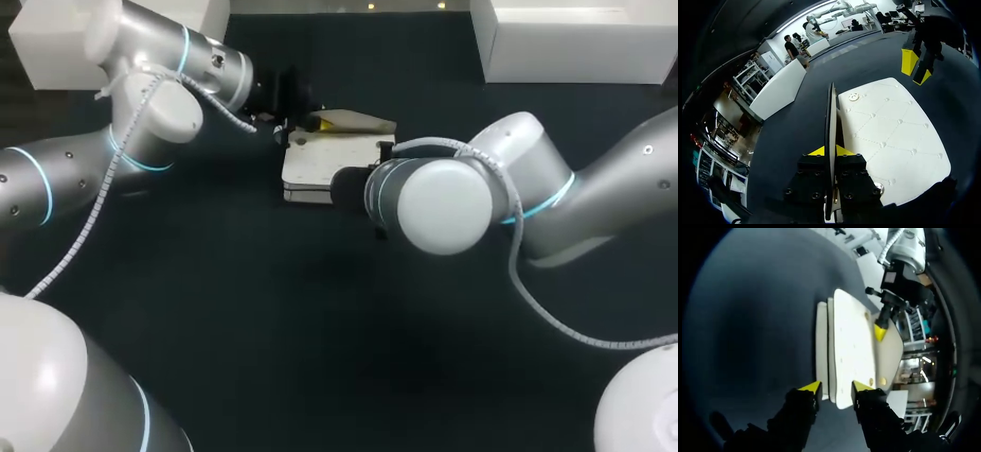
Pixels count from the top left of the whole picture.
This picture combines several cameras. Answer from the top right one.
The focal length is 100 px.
depth of the spot at (x=842, y=118)
Use centimetres. Round it. Return JSON.
=> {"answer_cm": 16}
From this vantage point, how far off is the white bag at pixel (x=888, y=140) in centimetres? Round it. Return JSON.
=> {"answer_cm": 10}
Depth comparison between the spot at (x=816, y=46) and the spot at (x=759, y=138): which is farther? Return JSON.
=> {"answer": "spot at (x=816, y=46)"}
